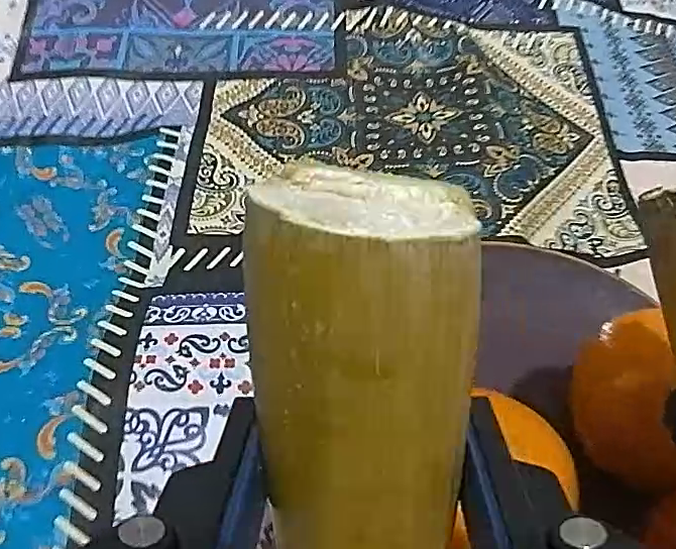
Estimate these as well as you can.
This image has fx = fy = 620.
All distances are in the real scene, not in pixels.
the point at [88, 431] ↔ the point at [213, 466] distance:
12 centimetres
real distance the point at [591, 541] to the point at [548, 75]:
35 centimetres
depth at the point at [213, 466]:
10 centimetres
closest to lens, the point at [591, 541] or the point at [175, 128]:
the point at [591, 541]
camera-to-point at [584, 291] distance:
25 centimetres
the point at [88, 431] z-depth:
19 centimetres
